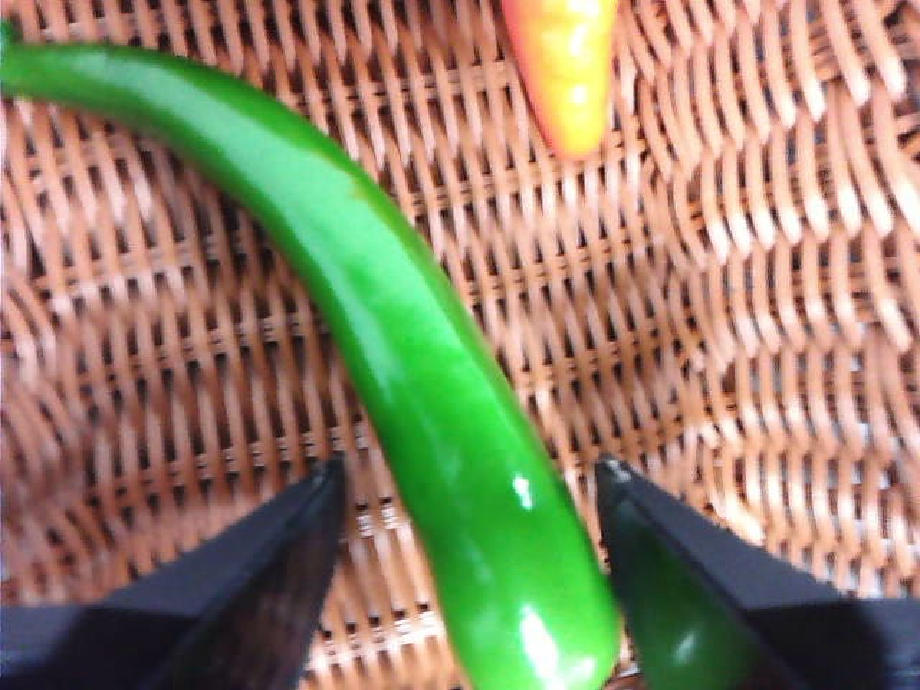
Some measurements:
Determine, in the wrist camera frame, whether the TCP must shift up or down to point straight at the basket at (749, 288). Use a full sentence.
In image space, the end effector points at the basket at (749, 288) after moving up.

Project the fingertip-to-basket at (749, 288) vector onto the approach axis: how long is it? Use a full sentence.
Along where the gripper points, the separation between its tips and the basket at (749, 288) is 1.6cm.

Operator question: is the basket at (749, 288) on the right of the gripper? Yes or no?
Yes.

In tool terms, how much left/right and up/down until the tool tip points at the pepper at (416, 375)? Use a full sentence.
Centering the claw on the pepper at (416, 375) means moving it 0.9cm to the left and 2.9cm up.

